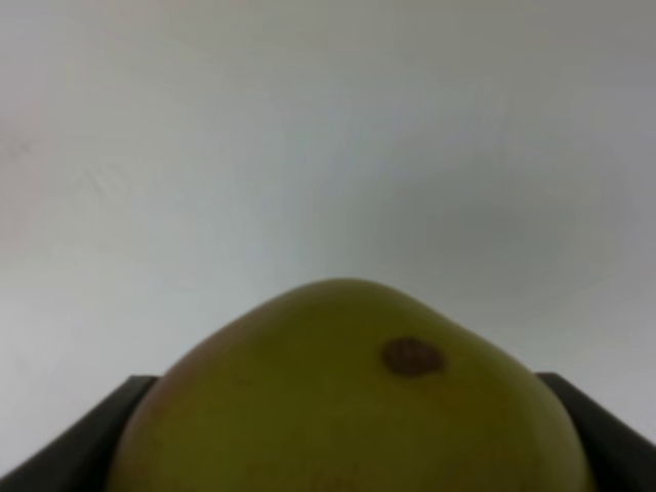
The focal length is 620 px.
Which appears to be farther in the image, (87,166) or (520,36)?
(87,166)

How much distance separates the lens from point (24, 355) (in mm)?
230

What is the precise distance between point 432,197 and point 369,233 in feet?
0.07

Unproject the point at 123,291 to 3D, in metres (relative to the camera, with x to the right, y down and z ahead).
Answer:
(-0.072, 0.015, 0.218)

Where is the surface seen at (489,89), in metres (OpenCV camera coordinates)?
(0.047, -0.047, 0.186)

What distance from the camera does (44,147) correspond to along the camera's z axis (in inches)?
8.35

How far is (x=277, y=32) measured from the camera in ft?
0.63

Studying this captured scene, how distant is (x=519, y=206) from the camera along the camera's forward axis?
0.19m

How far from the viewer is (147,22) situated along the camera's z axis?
0.20 metres

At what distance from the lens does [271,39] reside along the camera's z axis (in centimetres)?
19.3

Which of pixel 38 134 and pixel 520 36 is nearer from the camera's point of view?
pixel 520 36

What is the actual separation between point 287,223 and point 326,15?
2.56 inches

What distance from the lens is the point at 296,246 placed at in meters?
0.20

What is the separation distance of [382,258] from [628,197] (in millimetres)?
75

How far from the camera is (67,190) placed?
8.42 inches

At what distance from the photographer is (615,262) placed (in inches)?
7.49

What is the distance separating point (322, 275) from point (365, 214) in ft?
0.08

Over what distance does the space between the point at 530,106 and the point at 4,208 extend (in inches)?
6.99

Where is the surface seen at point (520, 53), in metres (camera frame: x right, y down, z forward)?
(0.055, -0.056, 0.182)

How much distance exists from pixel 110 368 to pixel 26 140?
0.274 feet
